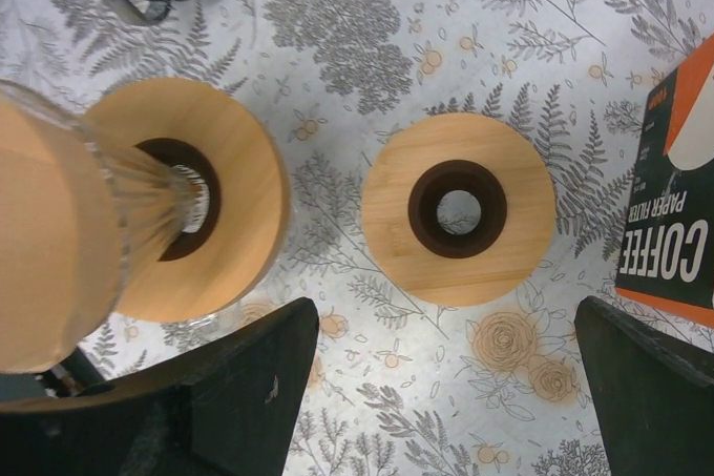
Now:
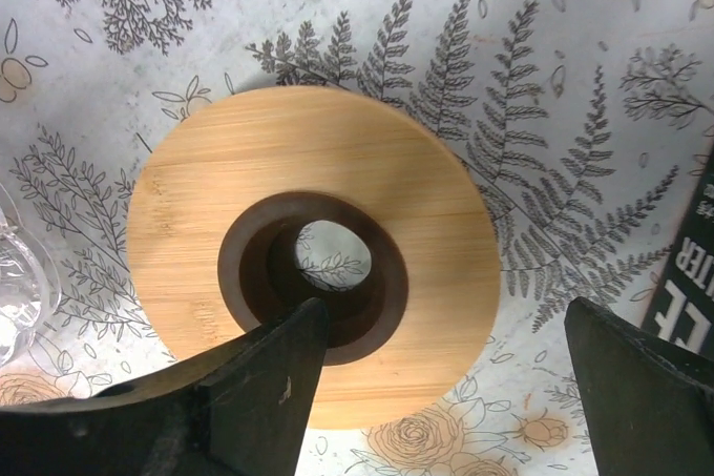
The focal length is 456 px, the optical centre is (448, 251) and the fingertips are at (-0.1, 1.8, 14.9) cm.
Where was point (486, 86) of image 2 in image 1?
[538, 122]
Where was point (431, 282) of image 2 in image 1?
[519, 206]
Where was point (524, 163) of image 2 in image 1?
[560, 158]
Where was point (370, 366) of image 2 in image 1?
[484, 259]
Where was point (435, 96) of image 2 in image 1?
[514, 127]
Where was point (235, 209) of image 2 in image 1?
[421, 170]
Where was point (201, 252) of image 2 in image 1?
[400, 194]
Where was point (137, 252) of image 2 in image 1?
[367, 195]
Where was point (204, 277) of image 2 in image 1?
[399, 208]
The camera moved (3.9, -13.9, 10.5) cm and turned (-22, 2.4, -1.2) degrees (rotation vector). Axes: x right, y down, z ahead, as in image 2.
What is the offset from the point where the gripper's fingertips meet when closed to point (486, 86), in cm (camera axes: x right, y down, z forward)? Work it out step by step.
Match in image 1: (538, 122)
Lens distortion: small
Without the rotation = (538, 122) rotated by (22, -2.4, 1.2) degrees = (541, -98)
Disparity in y = -98 − 86 = -184 px
Pixels from centre = -98 − 251 = -349 px
Depth = (focal length × move down − pixels from centre × move ahead) / disparity = (456 × (-13.9) − (-349) × 10.5) / (-184) = (-6338.4 − (-3664.5)) / (-184) = -2673.9 / (-184) = 14.5 cm
Right of the camera = (x − centre x) × depth / focal length = (486 − 448) × 14.5 / 456 = 1.2 cm
Down from the camera = (y − centre y) × depth / focal length = (86 − 251) × 14.5 / 456 = -5.2 cm
Offset = (right, down, depth) − fingertips = (1.2, -5.2, 14.5) − (-0.1, 1.8, 14.9) = (1.3, -7.0, -0.4) cm
If I closed now, would that point be between the fingertips? no
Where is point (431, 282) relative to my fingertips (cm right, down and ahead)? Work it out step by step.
Match in image 1: (519, 206)
Lens distortion: small
Without the rotation = (519, 206) rotated by (22, -2.4, 1.2) degrees = (510, 15)
Disparity in y = 15 − 282 = -267 px
Pixels from centre = 15 − 251 = -236 px
Depth = (focal length × move down − pixels from centre × move ahead) / disparity = (456 × (-13.9) − (-236) × 10.5) / (-267) = (-6338.4 − (-2478)) / (-267) = -3860.4 / (-267) = 14.5 cm
Right of the camera = (x − centre x) × depth / focal length = (431 − 448) × 14.5 / 456 = -0.5 cm
Down from the camera = (y − centre y) × depth / focal length = (282 − 251) × 14.5 / 456 = 1.0 cm
Offset = (right, down, depth) − fingertips = (-0.5, 1.0, 14.5) − (-0.1, 1.8, 14.9) = (-0.4, -0.8, -0.4) cm
If I closed now, would that point be between the fingertips? yes
